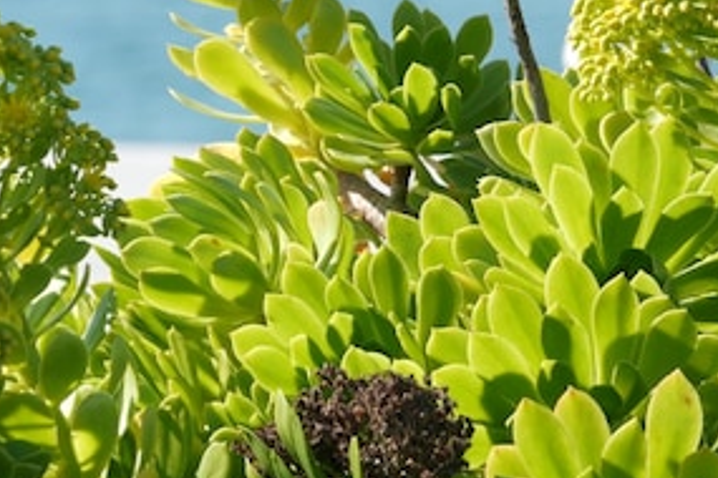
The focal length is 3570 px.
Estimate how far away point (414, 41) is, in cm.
171.8
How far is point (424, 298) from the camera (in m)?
1.409
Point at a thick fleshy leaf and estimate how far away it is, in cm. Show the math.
Location: (240, 81)
Opposite edges: (197, 46), (293, 122)
Size in pixels = √((293 - 197)² + (122 - 46)²) = 122 px
Physical size ≈ 5.9 cm
Distance from the camera = focal length × physical size / size in pixels = 3570 × 5.9 / 122 = 172.6 cm
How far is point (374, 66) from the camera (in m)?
1.698
